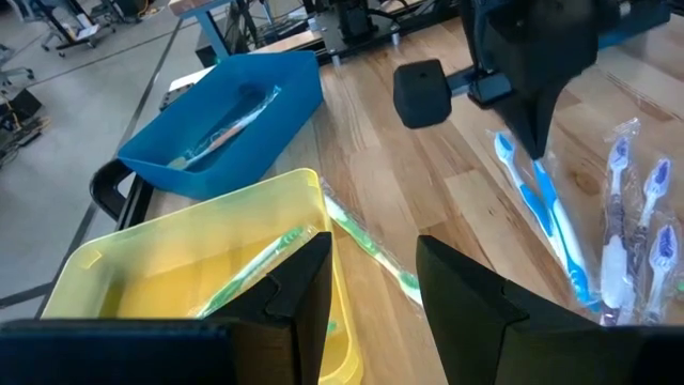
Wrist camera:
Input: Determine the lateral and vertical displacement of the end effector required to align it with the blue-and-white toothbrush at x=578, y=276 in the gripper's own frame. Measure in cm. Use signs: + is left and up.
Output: (-15.5, -8.1)
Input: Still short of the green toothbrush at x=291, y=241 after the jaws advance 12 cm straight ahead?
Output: yes
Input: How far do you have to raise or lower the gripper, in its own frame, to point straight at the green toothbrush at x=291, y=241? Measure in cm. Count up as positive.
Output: -10.4
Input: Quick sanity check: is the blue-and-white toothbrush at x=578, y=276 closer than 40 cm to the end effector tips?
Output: yes
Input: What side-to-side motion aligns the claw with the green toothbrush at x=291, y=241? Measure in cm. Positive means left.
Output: +6.3
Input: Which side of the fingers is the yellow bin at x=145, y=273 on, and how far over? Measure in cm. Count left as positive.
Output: +22.5
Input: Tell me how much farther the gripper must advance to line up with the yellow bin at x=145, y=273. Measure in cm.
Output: 22.2
